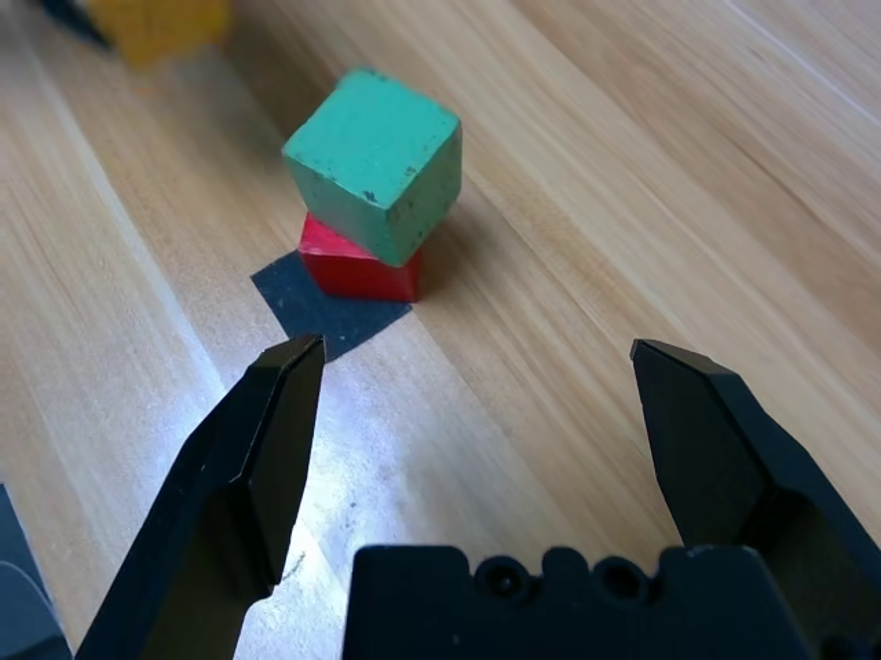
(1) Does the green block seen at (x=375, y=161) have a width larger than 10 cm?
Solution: Nope
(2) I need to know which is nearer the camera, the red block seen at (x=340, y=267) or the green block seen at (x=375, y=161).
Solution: The green block
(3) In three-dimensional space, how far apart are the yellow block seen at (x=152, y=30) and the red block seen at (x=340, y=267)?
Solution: 9.7 cm
